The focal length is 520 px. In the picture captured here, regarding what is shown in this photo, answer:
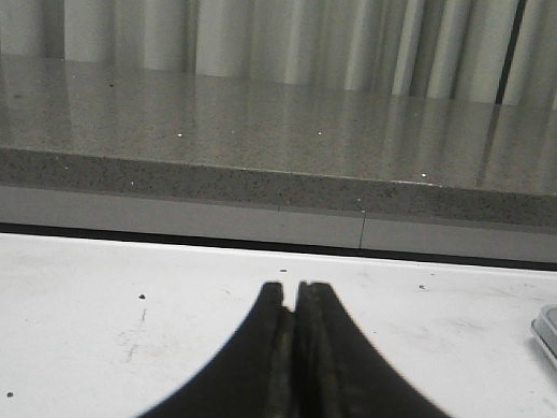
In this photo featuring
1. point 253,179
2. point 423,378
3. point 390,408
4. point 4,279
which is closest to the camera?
point 390,408

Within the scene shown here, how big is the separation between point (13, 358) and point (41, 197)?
0.743 ft

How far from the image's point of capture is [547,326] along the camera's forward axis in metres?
0.433

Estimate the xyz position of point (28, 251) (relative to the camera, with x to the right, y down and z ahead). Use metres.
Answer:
(-0.255, 0.044, 0.555)

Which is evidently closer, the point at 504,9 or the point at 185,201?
the point at 185,201

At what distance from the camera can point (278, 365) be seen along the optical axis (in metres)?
0.086

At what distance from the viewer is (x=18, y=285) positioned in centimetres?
49.5

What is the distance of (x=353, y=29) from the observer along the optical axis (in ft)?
3.596

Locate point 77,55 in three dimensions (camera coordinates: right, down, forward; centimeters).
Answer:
(-41.5, -31.8, 111.3)

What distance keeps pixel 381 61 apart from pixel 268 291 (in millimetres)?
1107

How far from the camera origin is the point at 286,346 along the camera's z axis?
98 millimetres

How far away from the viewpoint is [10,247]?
1.836 feet

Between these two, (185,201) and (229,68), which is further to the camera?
(229,68)

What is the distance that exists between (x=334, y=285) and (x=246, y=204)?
132 millimetres

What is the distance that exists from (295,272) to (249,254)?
6.2cm

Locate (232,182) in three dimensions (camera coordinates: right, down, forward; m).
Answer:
(-0.050, -0.029, 0.570)

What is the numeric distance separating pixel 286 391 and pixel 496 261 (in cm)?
59.3

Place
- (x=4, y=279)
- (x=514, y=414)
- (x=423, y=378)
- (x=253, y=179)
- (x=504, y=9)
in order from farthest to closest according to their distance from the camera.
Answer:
(x=504, y=9) > (x=253, y=179) > (x=4, y=279) > (x=423, y=378) > (x=514, y=414)

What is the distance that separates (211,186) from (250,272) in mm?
102

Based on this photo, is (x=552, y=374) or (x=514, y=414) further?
(x=552, y=374)

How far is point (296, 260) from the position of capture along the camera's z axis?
22.96 inches

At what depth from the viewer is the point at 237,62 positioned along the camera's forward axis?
1.157 m

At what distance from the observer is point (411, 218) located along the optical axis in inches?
23.22
